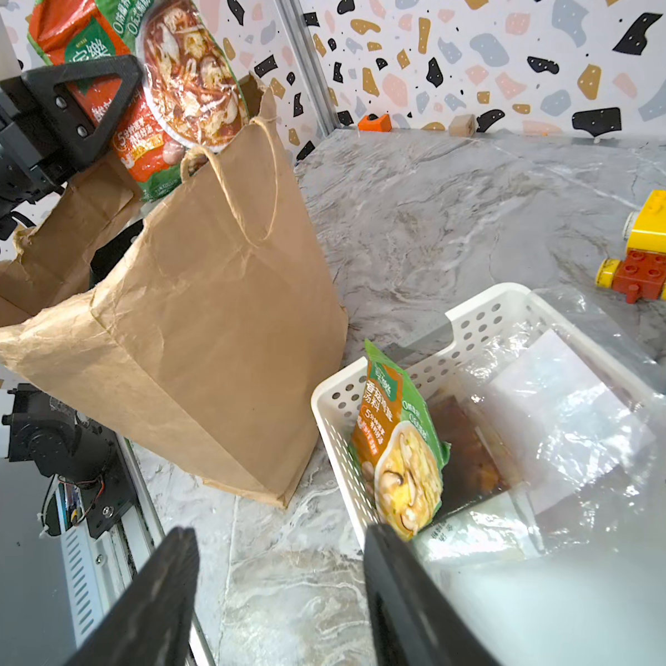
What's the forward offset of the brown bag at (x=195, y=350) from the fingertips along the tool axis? 0.166 m
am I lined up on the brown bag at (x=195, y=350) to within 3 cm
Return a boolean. false
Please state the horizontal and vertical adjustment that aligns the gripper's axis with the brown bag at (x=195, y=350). 0.063 m to the left, then 0.041 m down
